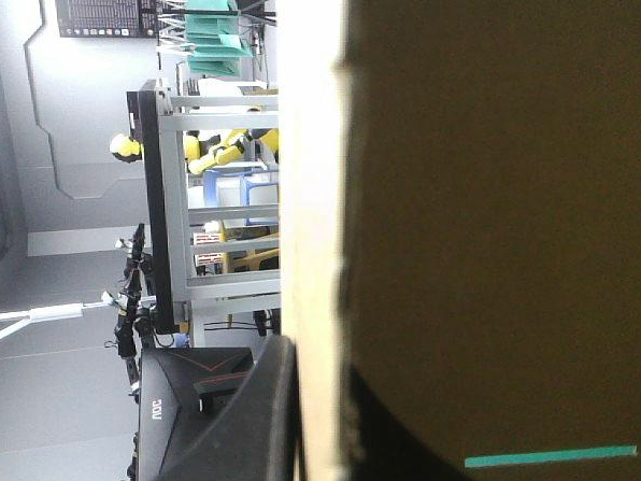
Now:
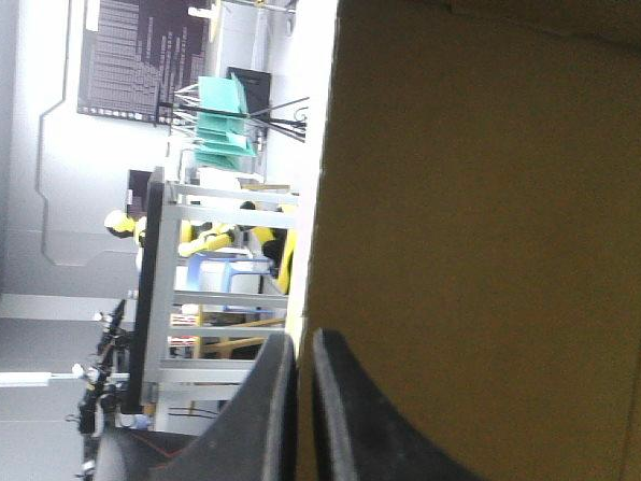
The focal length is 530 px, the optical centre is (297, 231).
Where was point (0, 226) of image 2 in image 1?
[9, 167]
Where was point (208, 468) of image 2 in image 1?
on the gripper
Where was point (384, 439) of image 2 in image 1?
on the gripper
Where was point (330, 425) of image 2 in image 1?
on the gripper
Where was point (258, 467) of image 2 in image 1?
on the gripper
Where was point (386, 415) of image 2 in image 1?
on the gripper
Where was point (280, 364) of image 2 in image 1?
on the gripper
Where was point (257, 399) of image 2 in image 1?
on the gripper
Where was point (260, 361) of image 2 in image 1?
on the gripper
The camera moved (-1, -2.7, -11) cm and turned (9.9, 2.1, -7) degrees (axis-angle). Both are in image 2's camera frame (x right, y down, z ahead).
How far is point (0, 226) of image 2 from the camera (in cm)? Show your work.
Match in image 1: (9, 167)
Lens distortion: small
With the camera's turn undone = (9, 167) rotated by (-9.9, -2.1, 7) degrees = (-9, 222)
Disparity in x = -9 - 0 = -9 px, too small to triangulate
Estimated depth: about 447.9 cm
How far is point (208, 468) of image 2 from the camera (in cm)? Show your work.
Match in image 1: it moves with the camera, so can't triangulate
Estimated depth: about 6.8 cm
